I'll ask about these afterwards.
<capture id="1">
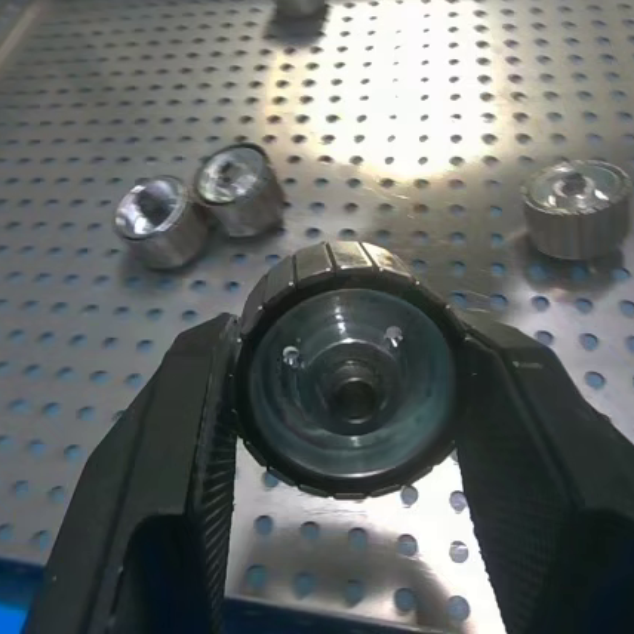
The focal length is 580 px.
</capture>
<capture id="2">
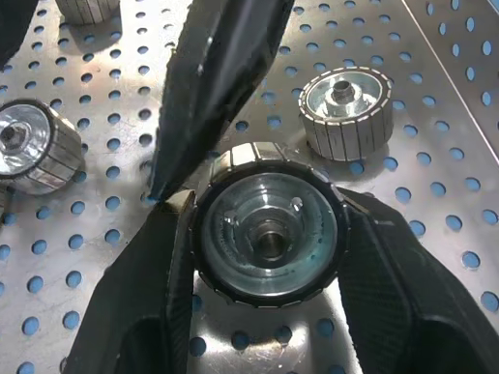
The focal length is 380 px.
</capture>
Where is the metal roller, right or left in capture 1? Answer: left
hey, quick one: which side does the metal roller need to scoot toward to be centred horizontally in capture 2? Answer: left
